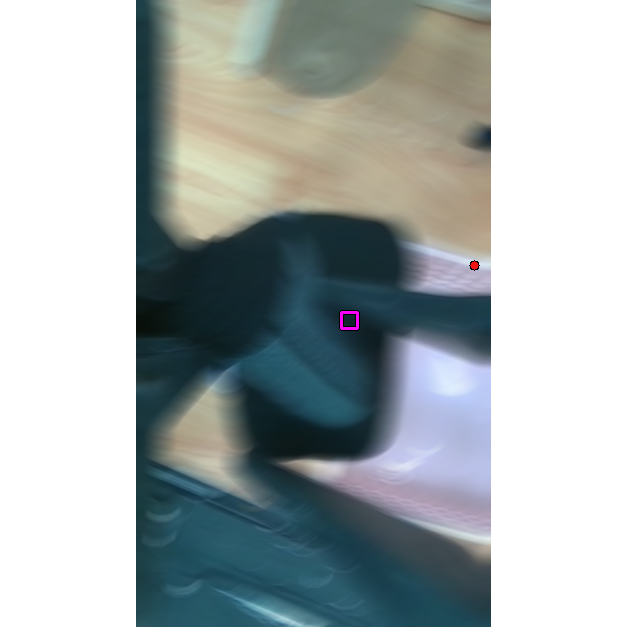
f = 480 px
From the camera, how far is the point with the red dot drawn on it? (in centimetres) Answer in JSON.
{"result_cm": 39.1}

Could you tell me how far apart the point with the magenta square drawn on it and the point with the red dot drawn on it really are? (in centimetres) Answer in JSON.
{"result_cm": 30.0}

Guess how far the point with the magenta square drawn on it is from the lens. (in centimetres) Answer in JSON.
{"result_cm": 12.0}

